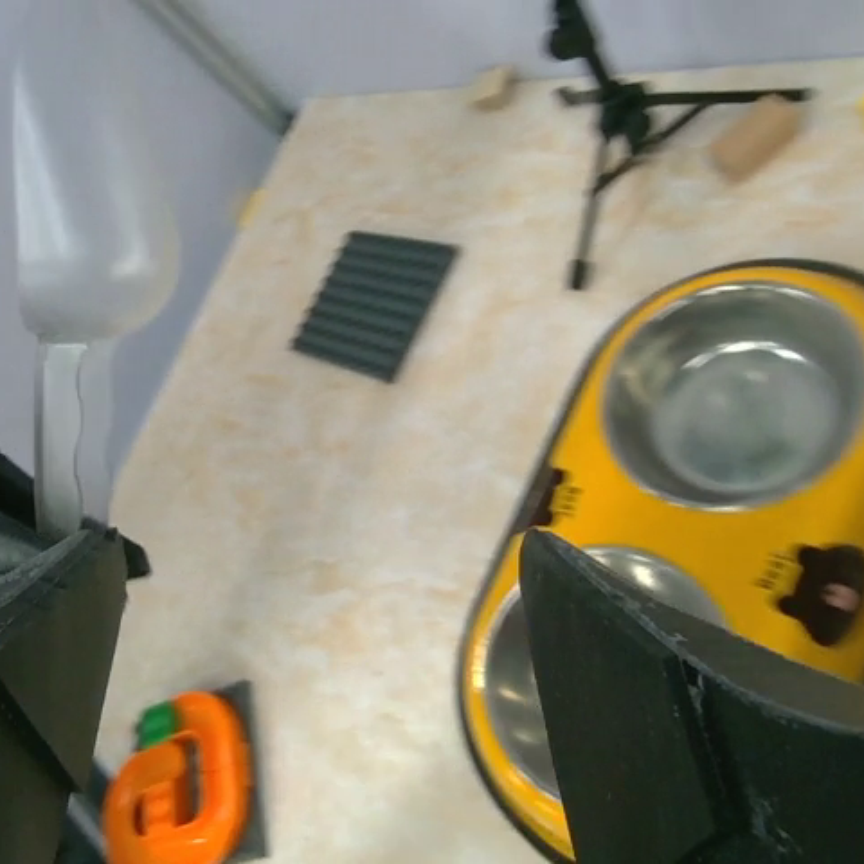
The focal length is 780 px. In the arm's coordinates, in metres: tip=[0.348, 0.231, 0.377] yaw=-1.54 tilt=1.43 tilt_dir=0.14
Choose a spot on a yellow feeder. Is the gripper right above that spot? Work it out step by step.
Yellow feeder: pixel (747, 463)
Where the gripper would land: (729, 762)
Error right in the image ≈ 0.049 m
Error up in the image ≈ 0.155 m
Image right, in the arm's axes = (cos(yaw), sin(yaw)) = (cos(-1.54), sin(-1.54)) = (0.031, -1.000)
Image up, in the arm's axes = (-sin(yaw), cos(yaw)) = (1.000, 0.031)
Move = error right × image right + error up × image up = 0.049 × (0.031, -1.000) + 0.155 × (1.000, 0.031) = (0.157, -0.044) m
New position = tip + move = (0.348, 0.231) + (0.157, -0.044) = (0.505, 0.187) m
Distance to move = √(0.157² + (-0.044)²) = 0.163 m
Lined up (within 0.02 m)? 0.163 ≥ 0.02, so no
